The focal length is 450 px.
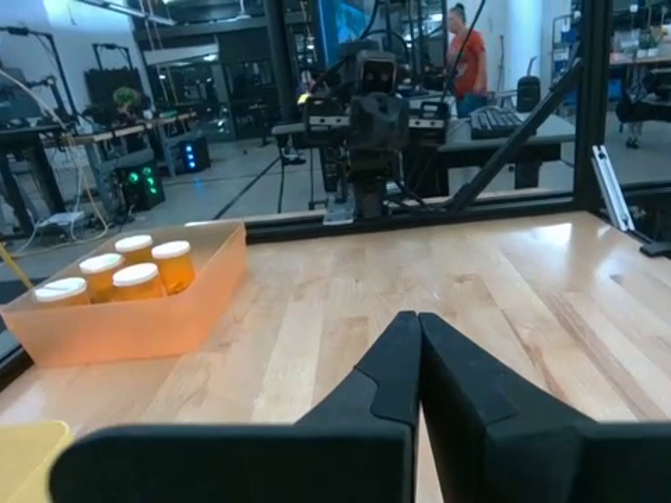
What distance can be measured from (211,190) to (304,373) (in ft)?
14.523

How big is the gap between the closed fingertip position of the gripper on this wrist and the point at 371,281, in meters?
0.466

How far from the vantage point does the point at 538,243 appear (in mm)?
611

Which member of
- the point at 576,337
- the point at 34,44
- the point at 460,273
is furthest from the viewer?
the point at 34,44

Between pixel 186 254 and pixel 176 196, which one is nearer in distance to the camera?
pixel 186 254

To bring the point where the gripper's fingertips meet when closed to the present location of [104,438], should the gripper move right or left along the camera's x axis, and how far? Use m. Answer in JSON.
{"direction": "left", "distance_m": 0.039}

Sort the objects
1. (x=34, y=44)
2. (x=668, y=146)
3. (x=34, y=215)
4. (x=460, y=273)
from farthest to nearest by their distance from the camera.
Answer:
(x=668, y=146), (x=34, y=44), (x=34, y=215), (x=460, y=273)

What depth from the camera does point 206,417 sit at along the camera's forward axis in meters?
0.372

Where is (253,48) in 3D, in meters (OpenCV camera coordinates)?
(-0.830, -2.091, 4.752)

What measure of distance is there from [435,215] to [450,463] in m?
0.690

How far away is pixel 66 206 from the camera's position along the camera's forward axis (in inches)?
157.12

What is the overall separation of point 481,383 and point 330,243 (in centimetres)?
66.0

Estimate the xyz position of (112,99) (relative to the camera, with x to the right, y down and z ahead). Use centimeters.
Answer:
(-207.1, -141.8, 442.8)

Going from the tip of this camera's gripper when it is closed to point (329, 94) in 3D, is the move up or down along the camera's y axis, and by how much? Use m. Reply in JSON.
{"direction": "up", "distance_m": 0.221}

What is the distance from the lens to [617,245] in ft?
1.872

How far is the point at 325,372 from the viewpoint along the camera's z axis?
404mm

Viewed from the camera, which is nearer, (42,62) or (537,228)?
(537,228)

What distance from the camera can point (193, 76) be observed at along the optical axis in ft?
15.851

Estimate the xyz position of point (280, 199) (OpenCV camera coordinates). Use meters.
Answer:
(-0.423, -0.409, 3.607)

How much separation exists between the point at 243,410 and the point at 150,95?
16.766 feet

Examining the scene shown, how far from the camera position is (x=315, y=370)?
0.409 metres

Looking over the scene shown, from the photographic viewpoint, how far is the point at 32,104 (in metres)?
3.912

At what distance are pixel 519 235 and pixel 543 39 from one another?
13.271 ft

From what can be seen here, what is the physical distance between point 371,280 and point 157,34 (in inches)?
198.27

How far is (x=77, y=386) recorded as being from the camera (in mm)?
441

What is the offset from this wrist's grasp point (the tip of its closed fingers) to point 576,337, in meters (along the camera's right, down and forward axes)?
(0.200, 0.058, 0.284)
